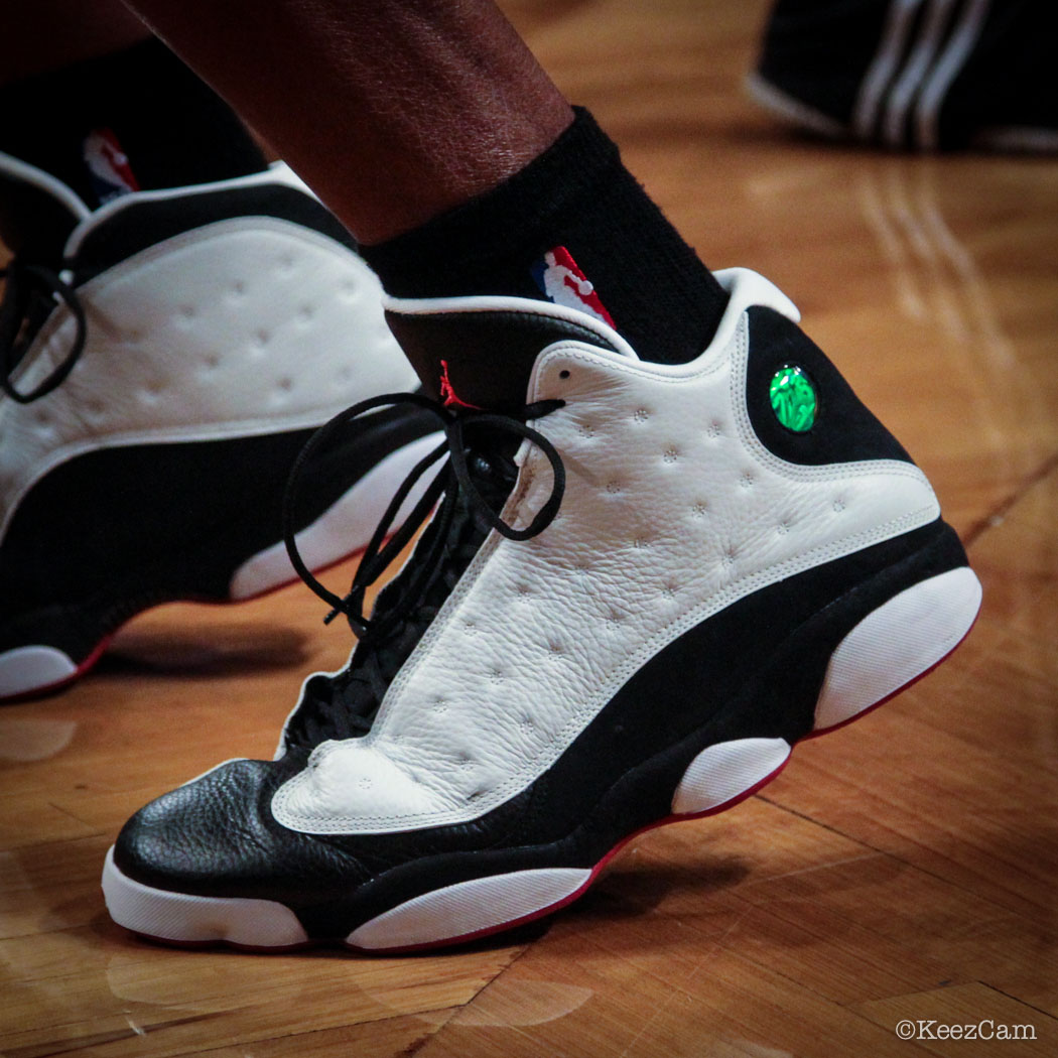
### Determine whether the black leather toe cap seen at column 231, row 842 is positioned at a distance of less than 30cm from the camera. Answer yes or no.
no

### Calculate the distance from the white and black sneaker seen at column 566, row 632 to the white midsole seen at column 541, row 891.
~8.7cm

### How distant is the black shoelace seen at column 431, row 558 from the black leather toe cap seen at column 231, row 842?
~11.8cm

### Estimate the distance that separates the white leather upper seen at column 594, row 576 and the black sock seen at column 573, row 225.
~11.8cm

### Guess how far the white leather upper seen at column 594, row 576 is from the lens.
~67.4cm

